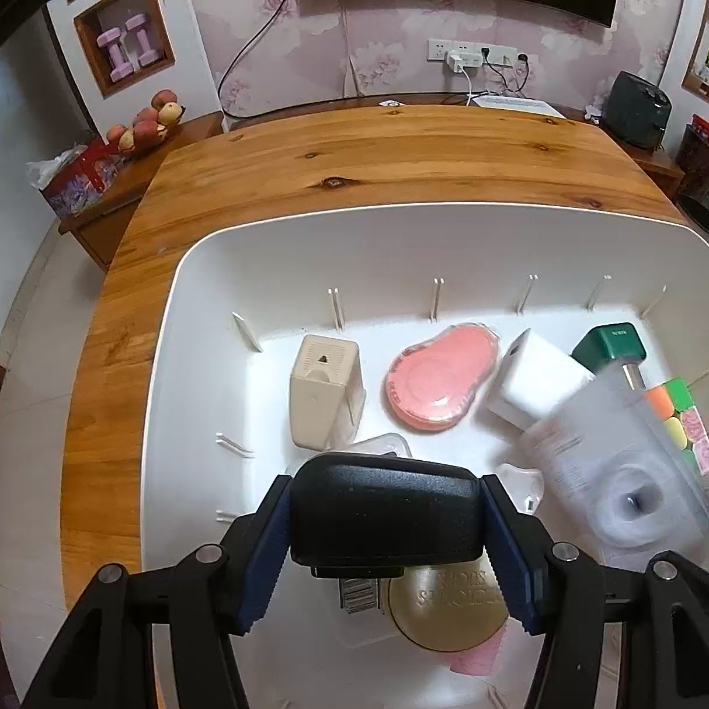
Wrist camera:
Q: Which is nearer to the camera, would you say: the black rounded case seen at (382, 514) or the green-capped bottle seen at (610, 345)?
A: That would be the black rounded case.
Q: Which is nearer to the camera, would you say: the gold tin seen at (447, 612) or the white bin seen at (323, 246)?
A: That would be the gold tin.
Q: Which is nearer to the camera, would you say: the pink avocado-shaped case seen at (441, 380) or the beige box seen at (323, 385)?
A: That would be the beige box.
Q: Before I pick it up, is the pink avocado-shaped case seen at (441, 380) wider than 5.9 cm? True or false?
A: False
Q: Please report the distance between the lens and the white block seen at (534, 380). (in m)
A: 0.176 m from the camera.
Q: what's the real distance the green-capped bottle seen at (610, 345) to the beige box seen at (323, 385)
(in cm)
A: Roughly 15.6 cm.
